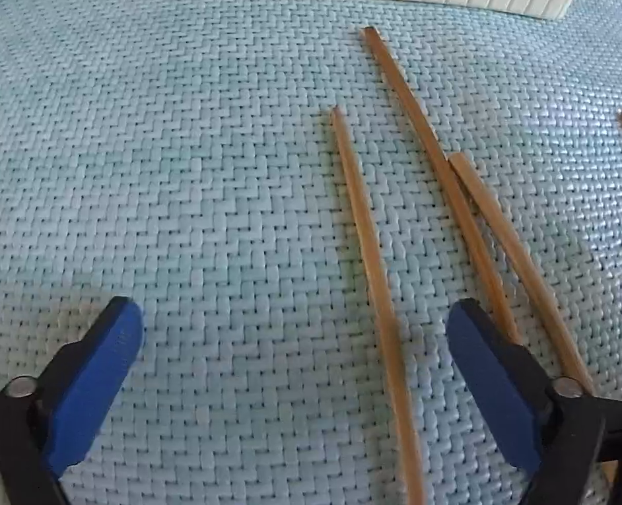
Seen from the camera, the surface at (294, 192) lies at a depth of 139 mm.
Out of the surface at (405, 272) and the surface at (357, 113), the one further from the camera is the surface at (357, 113).
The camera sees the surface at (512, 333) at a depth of 125 mm.
